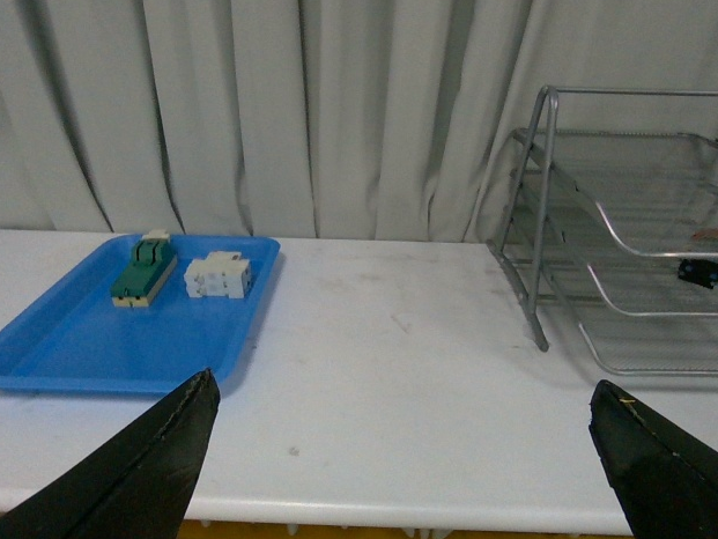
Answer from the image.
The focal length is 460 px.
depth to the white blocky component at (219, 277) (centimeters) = 59.9
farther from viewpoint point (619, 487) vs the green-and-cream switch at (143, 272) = green-and-cream switch at (143, 272)
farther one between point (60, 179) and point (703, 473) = point (60, 179)
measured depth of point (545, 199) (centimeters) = 53.3
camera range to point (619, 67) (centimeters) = 61.2
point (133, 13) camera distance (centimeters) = 59.7
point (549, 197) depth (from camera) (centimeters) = 53.4
